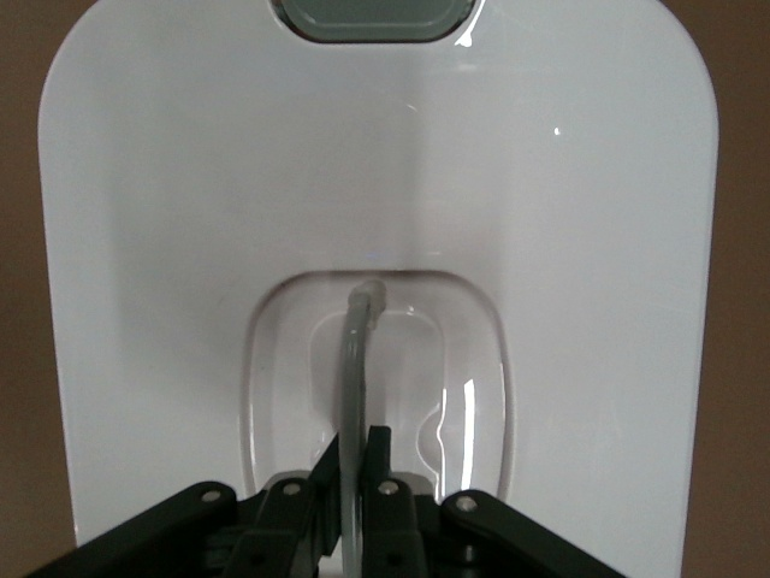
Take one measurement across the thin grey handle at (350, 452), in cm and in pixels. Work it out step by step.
Real size ~ 8.4 cm
Edge pixels: (342, 546), (366, 280)
Size in pixels = sqrt((366 - 342)**2 + (546 - 280)**2) = 267 px
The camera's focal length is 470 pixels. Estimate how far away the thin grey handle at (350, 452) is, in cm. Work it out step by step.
Distance = focal length * real size / size in pixels = 470 * 8.4 / 267 = 14.8 cm
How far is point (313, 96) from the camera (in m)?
0.16
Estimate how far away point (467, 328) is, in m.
0.17
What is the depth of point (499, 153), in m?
0.16
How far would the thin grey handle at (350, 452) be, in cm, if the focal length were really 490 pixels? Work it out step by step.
Distance = focal length * real size / size in pixels = 490 * 8.4 / 267 = 15.4 cm
